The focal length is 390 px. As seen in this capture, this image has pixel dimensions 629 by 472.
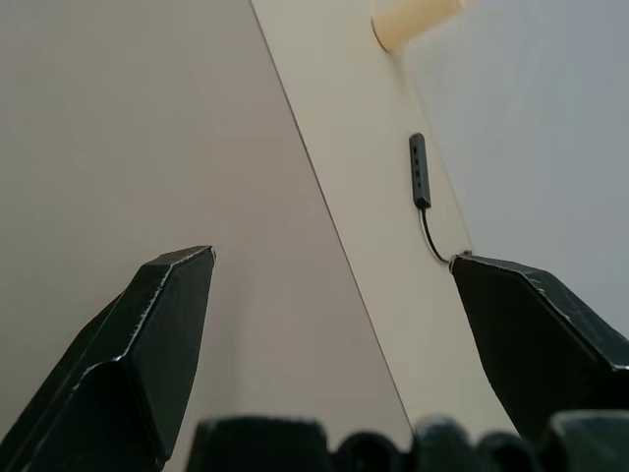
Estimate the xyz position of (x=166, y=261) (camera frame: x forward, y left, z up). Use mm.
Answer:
(80, 30, -6)

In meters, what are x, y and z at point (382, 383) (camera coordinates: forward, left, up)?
(0.261, -0.049, -0.101)

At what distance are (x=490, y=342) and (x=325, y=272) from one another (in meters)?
0.166

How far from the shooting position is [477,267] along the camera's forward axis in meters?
0.087

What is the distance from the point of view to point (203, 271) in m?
0.095

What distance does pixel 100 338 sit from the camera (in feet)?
0.193

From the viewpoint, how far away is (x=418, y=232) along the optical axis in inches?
17.14

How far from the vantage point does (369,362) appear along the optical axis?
25.5cm

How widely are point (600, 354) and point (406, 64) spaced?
67.0 centimetres

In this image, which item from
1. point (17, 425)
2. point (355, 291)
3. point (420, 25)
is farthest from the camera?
point (420, 25)

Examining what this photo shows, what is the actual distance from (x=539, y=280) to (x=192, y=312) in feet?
0.226

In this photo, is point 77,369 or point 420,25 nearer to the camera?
point 77,369

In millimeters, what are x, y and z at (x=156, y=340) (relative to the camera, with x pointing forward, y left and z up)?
(64, 25, -18)

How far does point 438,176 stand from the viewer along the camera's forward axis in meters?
0.615

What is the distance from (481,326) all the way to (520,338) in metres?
0.014

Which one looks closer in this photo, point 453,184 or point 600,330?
point 600,330

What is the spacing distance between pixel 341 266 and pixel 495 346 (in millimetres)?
183

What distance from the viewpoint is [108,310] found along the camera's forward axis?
0.067m

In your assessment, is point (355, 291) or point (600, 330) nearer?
point (600, 330)

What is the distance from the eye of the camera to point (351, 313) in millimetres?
255

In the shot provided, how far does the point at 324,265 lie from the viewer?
0.246m

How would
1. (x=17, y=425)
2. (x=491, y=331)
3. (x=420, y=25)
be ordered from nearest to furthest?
(x=17, y=425) → (x=491, y=331) → (x=420, y=25)

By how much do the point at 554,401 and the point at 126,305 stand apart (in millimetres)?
73
